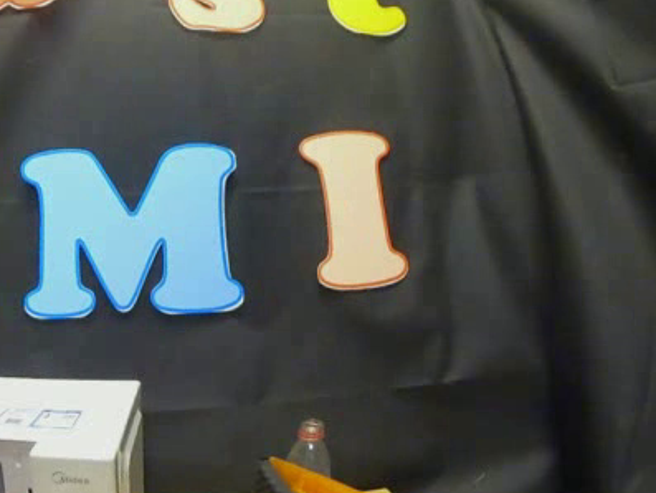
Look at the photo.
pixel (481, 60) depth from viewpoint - 39.6 inches.
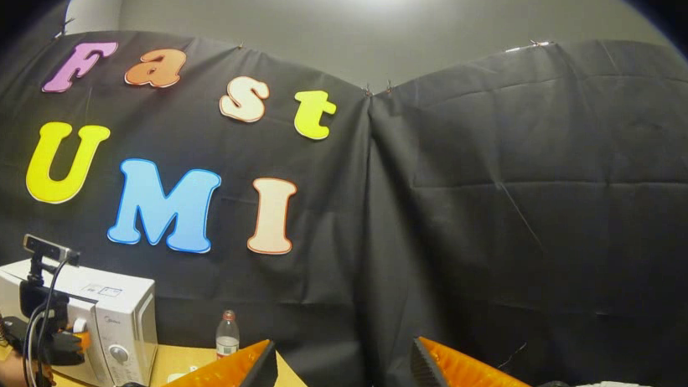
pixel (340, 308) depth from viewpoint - 38.2 inches.
